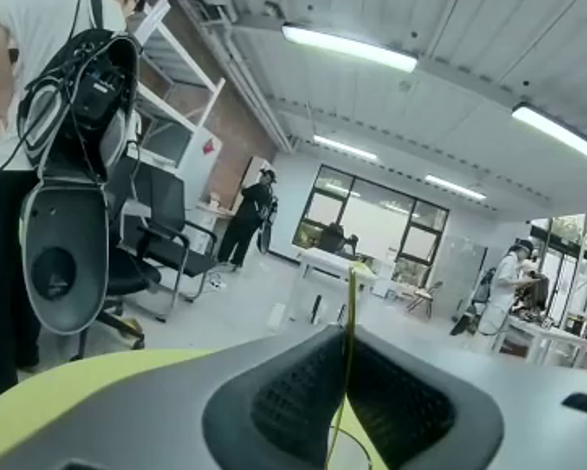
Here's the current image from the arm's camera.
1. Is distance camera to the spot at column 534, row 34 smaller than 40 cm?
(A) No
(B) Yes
(A)
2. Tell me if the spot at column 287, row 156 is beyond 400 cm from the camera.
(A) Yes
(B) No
(A)
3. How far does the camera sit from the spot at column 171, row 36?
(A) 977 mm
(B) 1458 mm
(B)
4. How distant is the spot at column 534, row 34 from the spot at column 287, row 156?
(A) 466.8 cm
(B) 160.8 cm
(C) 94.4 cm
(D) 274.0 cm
(A)
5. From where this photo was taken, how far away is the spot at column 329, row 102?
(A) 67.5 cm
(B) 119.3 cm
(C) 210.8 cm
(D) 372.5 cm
(D)
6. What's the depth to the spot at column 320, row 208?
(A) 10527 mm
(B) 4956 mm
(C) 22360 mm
(B)
